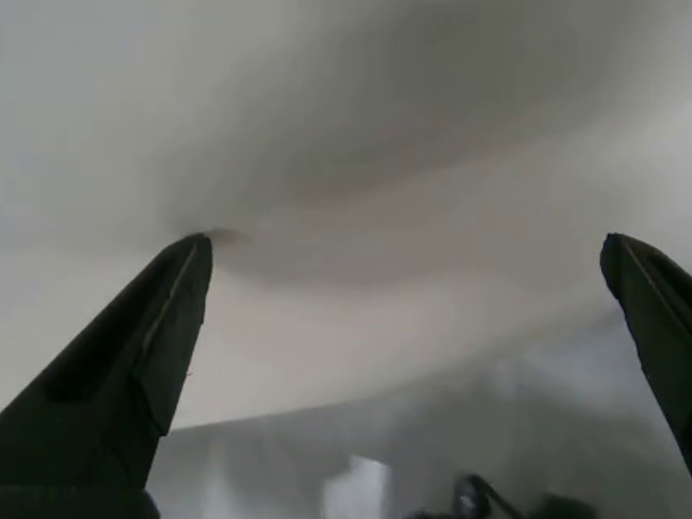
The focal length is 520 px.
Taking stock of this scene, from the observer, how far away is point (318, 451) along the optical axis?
0.844m

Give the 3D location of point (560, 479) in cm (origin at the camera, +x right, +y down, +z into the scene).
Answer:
(26.7, 27.5, 63.2)

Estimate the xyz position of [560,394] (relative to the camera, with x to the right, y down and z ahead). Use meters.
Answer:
(0.273, 0.171, 0.647)

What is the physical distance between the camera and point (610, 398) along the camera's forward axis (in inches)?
24.17

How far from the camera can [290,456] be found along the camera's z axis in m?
0.875

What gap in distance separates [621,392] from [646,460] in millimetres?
80

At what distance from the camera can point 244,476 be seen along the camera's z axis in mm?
925

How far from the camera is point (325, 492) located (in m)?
0.828

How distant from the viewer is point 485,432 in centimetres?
69.4

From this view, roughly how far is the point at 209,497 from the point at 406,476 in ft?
1.378

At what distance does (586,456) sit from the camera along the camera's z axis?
2.032 ft

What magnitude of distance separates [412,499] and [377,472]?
66 millimetres

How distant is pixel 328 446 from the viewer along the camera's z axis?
2.741ft

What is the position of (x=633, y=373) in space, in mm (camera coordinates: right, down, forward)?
(343, 136, 601)

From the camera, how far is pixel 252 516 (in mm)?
905

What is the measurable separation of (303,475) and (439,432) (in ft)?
0.860

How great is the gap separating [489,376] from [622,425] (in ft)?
0.564
